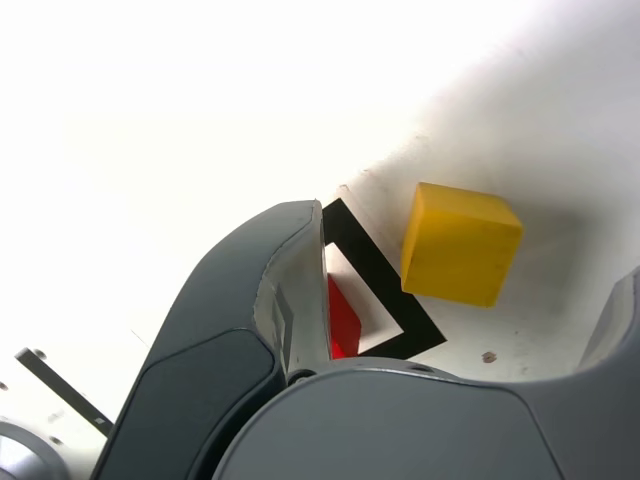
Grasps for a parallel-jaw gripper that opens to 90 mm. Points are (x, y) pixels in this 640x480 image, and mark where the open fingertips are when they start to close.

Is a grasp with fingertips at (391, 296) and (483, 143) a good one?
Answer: Yes

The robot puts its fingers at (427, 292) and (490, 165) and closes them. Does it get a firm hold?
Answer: Yes

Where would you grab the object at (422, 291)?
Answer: [[363, 206], [543, 249]]

